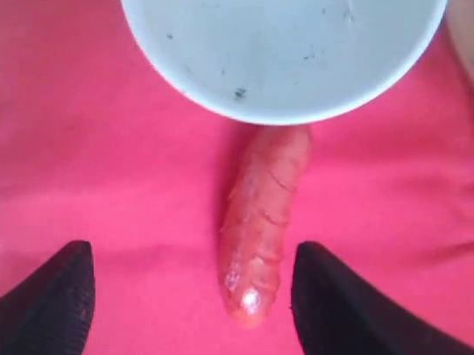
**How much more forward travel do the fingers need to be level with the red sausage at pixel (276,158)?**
Approx. 7.5 cm.

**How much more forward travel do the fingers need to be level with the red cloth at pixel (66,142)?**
Approx. 10.3 cm.

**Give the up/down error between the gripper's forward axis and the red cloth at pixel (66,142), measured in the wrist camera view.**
0.3 cm up.

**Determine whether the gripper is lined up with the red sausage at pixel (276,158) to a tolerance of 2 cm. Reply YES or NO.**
NO.

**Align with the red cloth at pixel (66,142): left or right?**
Left.

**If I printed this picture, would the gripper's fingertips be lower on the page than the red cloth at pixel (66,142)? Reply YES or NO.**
YES.

